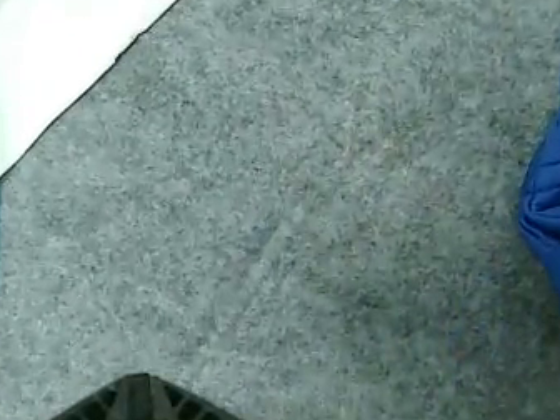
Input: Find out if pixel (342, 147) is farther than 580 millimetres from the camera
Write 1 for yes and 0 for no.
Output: 0
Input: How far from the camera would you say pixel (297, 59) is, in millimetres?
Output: about 275 millimetres
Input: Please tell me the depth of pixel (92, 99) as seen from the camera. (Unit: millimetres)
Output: about 265 millimetres
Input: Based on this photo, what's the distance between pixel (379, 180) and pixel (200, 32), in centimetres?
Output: about 8.2 centimetres
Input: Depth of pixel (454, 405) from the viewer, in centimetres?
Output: about 26.9 centimetres
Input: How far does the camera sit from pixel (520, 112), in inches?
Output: about 11.2 inches
